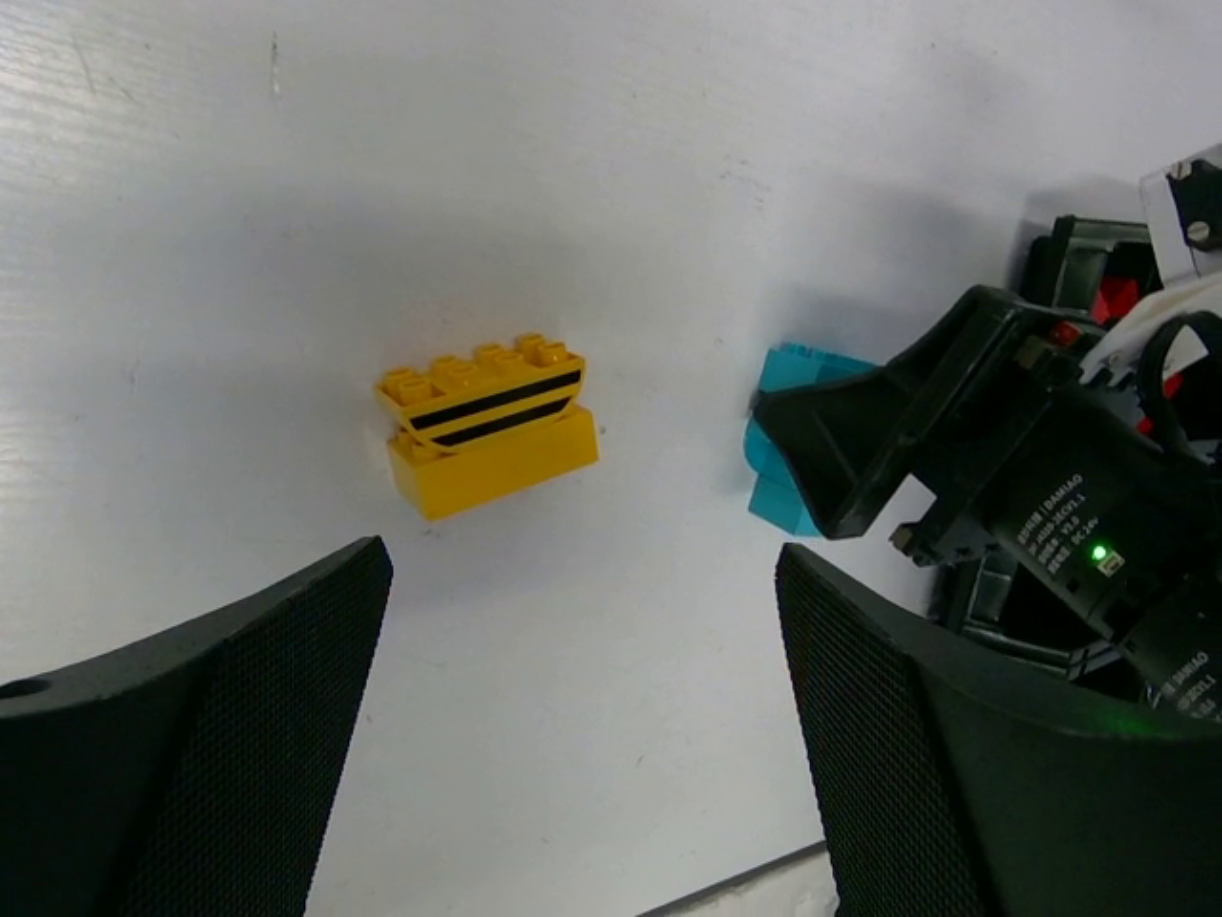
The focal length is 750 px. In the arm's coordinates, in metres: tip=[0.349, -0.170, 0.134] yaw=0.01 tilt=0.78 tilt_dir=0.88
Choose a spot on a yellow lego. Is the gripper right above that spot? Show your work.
Yellow lego: at (493, 421)
Where the gripper would land: (426, 439)
Offset right in the picture ≈ 0.021 m
Offset up in the picture ≈ 0.003 m
Picture right, in the arm's axes = (cos(yaw), sin(yaw)) = (cos(0.01), sin(0.01)) = (1.000, 0.010)
Picture up, in the arm's axes = (-sin(yaw), cos(yaw)) = (-0.010, 1.000)
Move = offset right × picture right + offset up × picture up = 0.021 × (1.000, 0.010) + 0.003 × (-0.010, 1.000) = (0.021, 0.003) m
Target = tip + move = (0.349, -0.170) + (0.021, 0.003) = (0.370, -0.167) m
Distance to move = √(0.021² + 0.003²) = 0.021 m
Lined up (within 0.02 m)? 0.021 ≥ 0.02, so no
